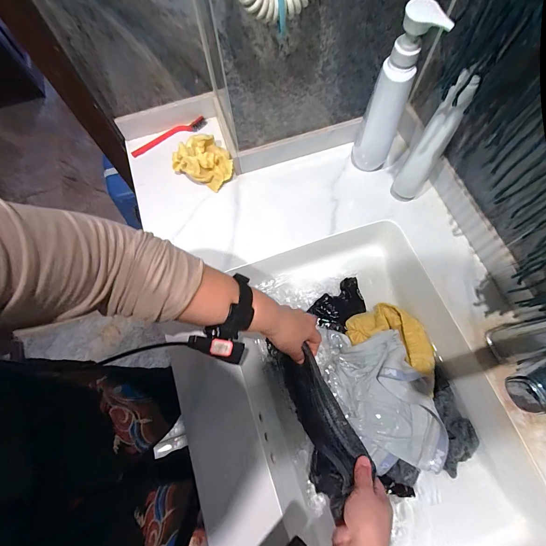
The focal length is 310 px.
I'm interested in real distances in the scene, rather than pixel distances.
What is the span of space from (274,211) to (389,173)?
0.772ft

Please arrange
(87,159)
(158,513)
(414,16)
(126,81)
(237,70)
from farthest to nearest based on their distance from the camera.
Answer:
(87,159)
(126,81)
(237,70)
(414,16)
(158,513)

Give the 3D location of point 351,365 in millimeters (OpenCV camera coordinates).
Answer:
(135, 158, 528)

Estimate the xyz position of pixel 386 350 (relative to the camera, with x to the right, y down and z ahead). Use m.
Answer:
(0.188, 0.128, 0.509)

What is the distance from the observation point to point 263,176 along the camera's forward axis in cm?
59.1

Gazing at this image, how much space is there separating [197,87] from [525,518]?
0.880 meters

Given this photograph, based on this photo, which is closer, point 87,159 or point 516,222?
point 516,222

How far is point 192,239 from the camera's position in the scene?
56.3 cm

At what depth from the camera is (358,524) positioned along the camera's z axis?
1.141 feet

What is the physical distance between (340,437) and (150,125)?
0.665 metres

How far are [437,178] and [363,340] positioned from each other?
1.050ft

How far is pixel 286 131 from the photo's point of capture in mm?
557

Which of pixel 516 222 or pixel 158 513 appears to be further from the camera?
pixel 516 222

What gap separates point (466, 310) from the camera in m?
0.497

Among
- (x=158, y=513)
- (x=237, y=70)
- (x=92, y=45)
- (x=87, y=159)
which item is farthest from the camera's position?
(x=87, y=159)

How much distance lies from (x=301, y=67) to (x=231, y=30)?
11.7 centimetres

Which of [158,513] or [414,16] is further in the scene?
[414,16]

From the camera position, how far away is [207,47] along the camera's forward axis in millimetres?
566

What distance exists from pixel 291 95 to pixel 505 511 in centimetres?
69.5

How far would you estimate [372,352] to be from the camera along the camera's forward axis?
1.690 feet

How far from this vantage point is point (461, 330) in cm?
48.9

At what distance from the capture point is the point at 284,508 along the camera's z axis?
41.4 cm

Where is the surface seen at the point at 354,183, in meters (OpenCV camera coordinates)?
(0.155, -0.170, 0.584)
